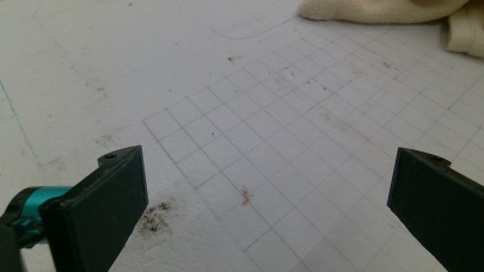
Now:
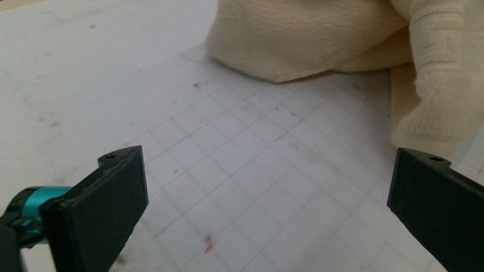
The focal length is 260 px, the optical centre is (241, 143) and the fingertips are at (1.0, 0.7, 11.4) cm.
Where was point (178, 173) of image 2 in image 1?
[216, 135]
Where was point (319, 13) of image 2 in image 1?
out of view
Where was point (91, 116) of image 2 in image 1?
[132, 83]
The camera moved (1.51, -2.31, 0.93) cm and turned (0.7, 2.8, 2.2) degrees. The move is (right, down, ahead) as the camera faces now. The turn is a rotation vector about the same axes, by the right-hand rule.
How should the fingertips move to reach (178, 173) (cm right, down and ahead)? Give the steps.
In image 1: (216, 135)
Lens distortion: small
Without the rotation = (216, 135) rotated by (-0.7, -2.8, -2.2) degrees = (203, 139)
Parallax in y = 139 - 173 = -34 px
Pixels from centre = 139 - 143 = -4 px
Depth = (focal length · move down - pixels from centre · move ahead) / parallax = (260 · (-2.31) - (-4) · 0.93) / (-34) = (-600.6 - (-3.72)) / (-34) = -596.88 / (-34) = 17.6 cm
Right of the camera = (x - centre x) · depth / focal length = (178 - 241) · 17.6 / 260 = -4.3 cm
Down from the camera = (y - centre y) · depth / focal length = (173 - 143) · 17.6 / 260 = 2.0 cm
Offset = (right, down, depth) - fingertips = (-4.3, 2.0, 17.6) - (1.0, 0.7, 11.4) = (-5.3, 1.3, 6.2) cm
Between the fingers? no
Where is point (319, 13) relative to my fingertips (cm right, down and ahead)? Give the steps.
In image 1: out of view, so can't triangulate
Depth by eye ≈ 20.2 cm
Right of the camera = (x - centre x) · depth / focal length = (319 - 241) · 20.2 / 260 = 6.1 cm
Down from the camera = (y - centre y) · depth / focal length = (13 - 143) · 20.2 / 260 = -10.1 cm
Offset = (right, down, depth) - fingertips = (6.1, -10.1, 20.2) - (1.0, 0.7, 11.4) = (5.1, -10.8, 8.8) cm
Between the fingers? no
